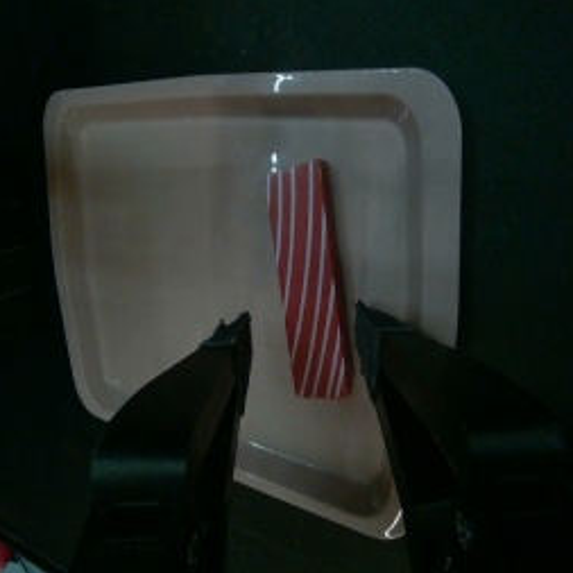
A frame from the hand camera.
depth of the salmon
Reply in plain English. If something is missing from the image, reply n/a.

13.8 centimeters, roughly.

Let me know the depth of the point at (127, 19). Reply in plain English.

Looks like 16.5 centimeters.

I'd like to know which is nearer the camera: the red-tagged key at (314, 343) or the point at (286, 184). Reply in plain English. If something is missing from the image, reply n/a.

n/a

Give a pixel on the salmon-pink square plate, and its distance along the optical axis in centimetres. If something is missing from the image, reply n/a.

(132, 223), 18.4 centimeters

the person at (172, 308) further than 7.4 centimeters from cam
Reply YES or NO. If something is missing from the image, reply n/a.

n/a

